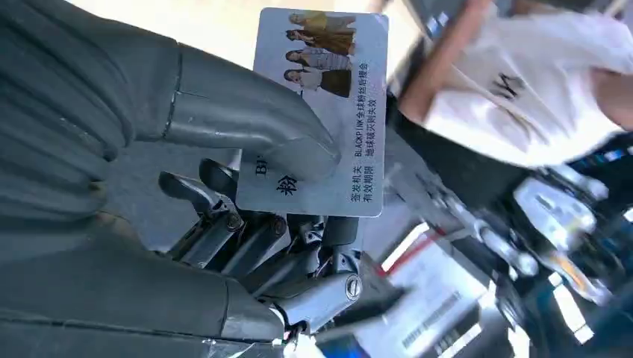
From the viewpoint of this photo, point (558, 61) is 62.1 centimeters away.
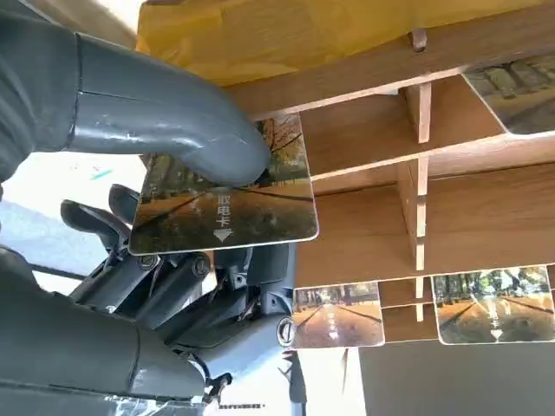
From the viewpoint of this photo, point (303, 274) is 22.3 centimeters away.
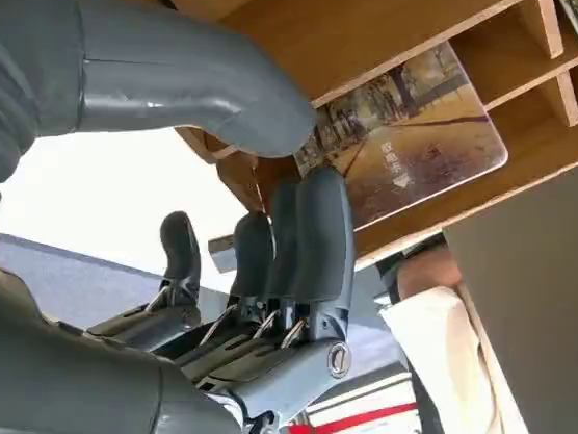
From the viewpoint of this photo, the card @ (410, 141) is 13.3 centimeters away.
